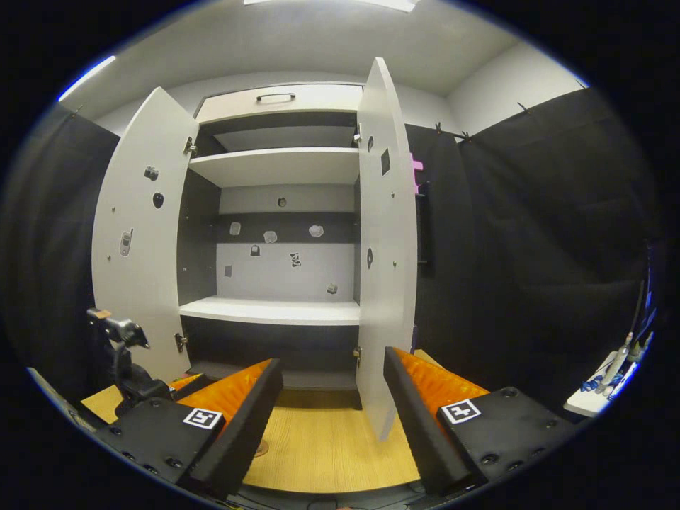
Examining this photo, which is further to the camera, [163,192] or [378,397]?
[163,192]

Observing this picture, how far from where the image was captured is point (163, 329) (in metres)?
0.377

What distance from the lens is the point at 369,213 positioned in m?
0.450

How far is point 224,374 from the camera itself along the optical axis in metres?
0.479

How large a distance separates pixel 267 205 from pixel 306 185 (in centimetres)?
16.6

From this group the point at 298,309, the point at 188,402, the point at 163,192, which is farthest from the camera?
the point at 298,309

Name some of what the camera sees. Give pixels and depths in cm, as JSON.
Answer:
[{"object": "handle", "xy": [276, 95], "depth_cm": 48.6}]

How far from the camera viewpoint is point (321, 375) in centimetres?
54.0

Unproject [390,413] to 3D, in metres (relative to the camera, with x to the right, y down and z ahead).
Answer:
(0.080, 0.263, 0.251)

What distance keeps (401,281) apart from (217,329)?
29.21 inches

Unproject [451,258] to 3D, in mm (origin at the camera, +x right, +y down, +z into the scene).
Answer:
(542, 15, 1007)

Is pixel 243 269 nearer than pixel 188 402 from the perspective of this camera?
No

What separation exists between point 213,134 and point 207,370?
0.829 m

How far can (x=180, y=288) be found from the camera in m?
0.497

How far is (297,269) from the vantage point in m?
0.792

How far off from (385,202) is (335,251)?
481mm

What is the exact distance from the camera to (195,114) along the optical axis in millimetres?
464

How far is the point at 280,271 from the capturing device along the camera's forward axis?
78.7 cm
